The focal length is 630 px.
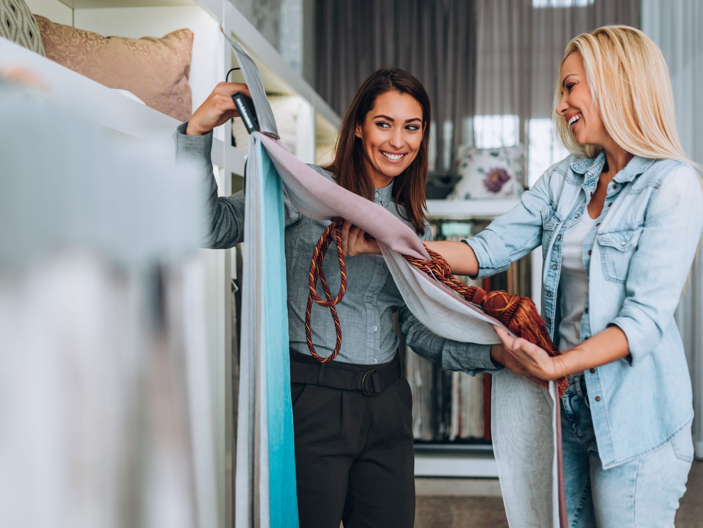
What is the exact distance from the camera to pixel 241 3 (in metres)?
3.07

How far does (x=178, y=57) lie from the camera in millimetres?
1515

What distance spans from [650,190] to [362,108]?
0.64 metres

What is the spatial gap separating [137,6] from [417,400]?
7.87 ft

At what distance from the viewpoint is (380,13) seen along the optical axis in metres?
4.37

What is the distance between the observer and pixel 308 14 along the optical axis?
13.8ft

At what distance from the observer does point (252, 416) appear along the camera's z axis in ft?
2.94

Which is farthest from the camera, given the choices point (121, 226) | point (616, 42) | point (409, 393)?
point (409, 393)

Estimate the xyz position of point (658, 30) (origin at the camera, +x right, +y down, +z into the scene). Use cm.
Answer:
(199, -151, 407)

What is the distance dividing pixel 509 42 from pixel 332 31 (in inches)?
47.3

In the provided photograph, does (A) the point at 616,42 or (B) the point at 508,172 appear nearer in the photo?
(A) the point at 616,42

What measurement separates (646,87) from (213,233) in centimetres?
86

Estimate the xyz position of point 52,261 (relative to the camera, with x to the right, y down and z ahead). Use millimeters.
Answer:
(-202, -2, 436)

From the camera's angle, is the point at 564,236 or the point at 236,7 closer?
the point at 564,236

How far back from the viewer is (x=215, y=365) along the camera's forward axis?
1.59m

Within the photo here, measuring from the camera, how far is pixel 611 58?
1203 mm

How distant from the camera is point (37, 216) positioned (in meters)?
0.43

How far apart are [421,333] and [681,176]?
63 centimetres

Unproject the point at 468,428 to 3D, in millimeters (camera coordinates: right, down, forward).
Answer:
(620, 871, 3322)

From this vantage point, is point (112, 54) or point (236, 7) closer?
point (112, 54)

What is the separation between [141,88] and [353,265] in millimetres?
600

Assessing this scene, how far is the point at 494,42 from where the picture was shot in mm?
4256

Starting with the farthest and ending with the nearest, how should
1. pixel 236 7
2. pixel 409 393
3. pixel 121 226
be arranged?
pixel 236 7 > pixel 409 393 > pixel 121 226
